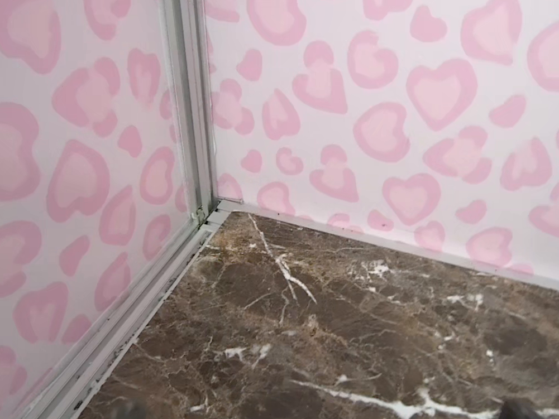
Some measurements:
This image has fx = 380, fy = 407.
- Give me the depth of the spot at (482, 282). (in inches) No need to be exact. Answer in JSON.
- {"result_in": 17}
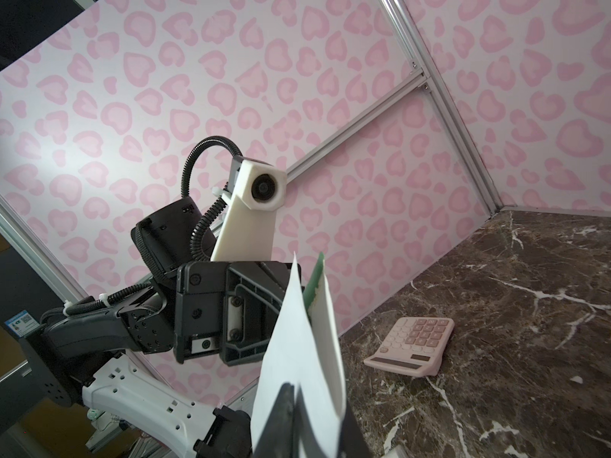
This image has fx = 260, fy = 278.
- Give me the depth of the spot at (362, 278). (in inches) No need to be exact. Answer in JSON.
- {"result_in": 29}
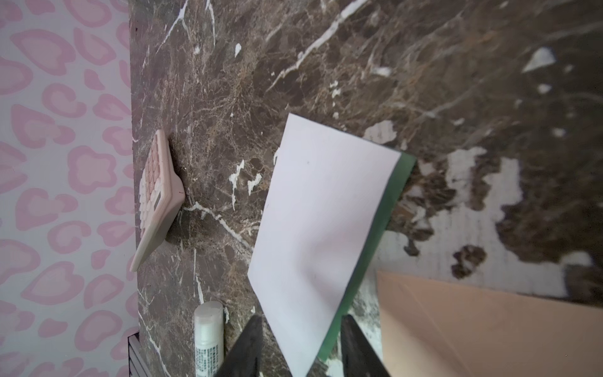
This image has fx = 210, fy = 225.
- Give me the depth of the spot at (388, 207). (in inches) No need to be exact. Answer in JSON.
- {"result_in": 4}
